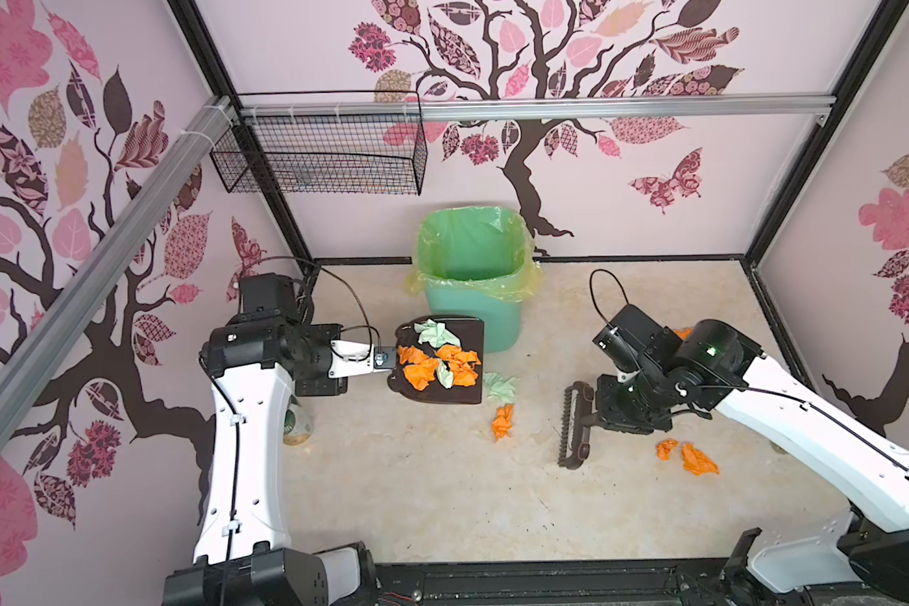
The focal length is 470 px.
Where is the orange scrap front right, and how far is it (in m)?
(694, 459), 0.877 m
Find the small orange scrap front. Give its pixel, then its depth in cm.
(664, 449), 89.8 cm
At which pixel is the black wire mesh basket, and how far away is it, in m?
(387, 157), 0.839 m
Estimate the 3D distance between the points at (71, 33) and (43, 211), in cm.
23.8
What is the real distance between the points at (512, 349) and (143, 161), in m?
0.738
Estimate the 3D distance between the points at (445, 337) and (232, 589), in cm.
43.6
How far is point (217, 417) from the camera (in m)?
0.447
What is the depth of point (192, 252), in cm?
83.4
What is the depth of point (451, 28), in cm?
83.8
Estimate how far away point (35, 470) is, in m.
0.557
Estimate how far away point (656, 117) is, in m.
0.995
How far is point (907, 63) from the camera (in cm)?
83.6
